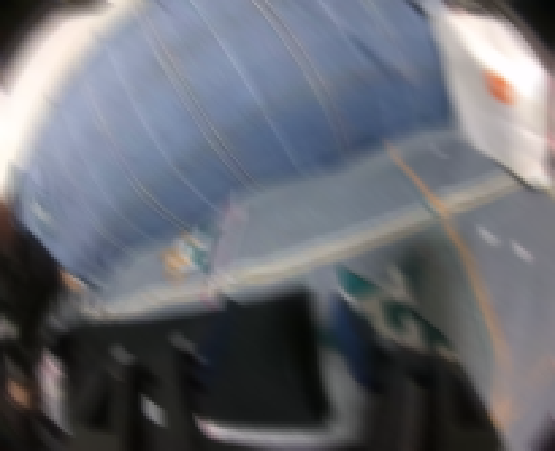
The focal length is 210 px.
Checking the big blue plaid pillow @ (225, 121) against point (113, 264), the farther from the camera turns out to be point (113, 264).
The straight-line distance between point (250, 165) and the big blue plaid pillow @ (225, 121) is 7.0 centimetres.
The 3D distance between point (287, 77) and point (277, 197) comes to 15.5 centimetres.
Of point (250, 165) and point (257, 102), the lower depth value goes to point (257, 102).
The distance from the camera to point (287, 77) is 20.8 centimetres.
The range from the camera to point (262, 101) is 22.7 centimetres.
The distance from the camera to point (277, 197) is 25.3 centimetres.
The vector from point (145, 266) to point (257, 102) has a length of 29.5 centimetres.
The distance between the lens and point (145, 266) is 30.0 centimetres.
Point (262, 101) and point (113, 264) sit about 45.0 centimetres from each other.
